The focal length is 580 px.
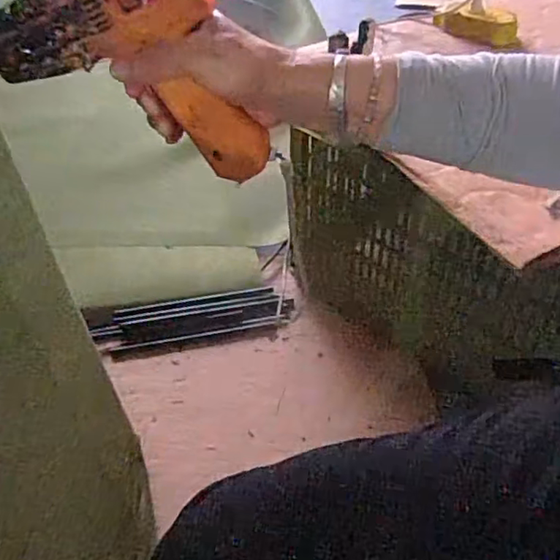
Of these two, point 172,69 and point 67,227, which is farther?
point 67,227

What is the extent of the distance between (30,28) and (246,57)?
13.7 centimetres

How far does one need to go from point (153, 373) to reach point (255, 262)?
0.920 feet

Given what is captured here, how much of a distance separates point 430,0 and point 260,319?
144.7 centimetres

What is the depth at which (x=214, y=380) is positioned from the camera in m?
0.904

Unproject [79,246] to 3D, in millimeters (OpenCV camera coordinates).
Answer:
(-360, -60, 1041)

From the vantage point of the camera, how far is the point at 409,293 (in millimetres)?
843

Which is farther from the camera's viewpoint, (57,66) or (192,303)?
(192,303)

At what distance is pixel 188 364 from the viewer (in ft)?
3.026

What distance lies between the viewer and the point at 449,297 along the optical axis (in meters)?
0.794

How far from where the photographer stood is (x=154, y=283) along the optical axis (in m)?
1.056

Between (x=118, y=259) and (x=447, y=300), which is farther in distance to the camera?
(x=118, y=259)

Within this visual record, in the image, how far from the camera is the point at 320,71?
1.240ft

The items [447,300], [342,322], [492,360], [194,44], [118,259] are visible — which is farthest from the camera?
[118,259]

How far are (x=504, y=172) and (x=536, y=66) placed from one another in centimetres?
6.9

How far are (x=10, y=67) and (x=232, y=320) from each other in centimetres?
62.4

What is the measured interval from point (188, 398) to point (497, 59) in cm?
66.0

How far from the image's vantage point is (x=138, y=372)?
913 mm

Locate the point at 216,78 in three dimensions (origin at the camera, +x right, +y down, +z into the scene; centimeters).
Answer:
(-4.1, -13.0, 37.5)

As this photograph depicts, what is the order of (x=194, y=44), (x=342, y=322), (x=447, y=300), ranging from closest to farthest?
(x=194, y=44), (x=447, y=300), (x=342, y=322)

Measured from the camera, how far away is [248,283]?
107.1 cm

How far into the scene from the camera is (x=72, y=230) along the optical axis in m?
1.052

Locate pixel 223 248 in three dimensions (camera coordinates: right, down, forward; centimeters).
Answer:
(-10.4, -5.7, 106.0)
